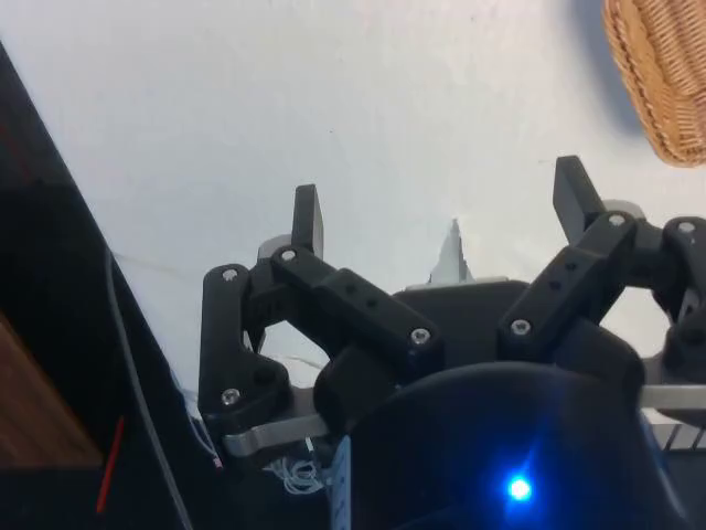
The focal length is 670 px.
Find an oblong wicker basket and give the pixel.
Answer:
[662, 76]

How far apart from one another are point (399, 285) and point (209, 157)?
260 mm

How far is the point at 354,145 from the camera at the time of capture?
0.623m

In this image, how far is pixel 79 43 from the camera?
55.1 cm

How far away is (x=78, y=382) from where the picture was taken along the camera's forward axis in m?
1.491

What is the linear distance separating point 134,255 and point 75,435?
1.810 ft

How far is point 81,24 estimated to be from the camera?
0.540m

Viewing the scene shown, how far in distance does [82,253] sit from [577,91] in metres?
1.184

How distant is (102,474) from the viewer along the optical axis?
1265mm

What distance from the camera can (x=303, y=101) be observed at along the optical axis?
1.933ft

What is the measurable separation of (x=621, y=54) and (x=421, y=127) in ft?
0.592

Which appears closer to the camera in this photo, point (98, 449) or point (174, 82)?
point (174, 82)

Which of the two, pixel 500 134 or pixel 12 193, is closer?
pixel 500 134

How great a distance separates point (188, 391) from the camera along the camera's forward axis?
0.929 m

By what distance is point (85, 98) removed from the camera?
59.0cm

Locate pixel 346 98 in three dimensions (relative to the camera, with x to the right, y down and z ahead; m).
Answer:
(-0.007, -0.155, 0.587)

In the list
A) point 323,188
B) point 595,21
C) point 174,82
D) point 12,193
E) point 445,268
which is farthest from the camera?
point 12,193

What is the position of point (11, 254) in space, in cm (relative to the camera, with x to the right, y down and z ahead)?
(-72.8, -4.7, 143.4)
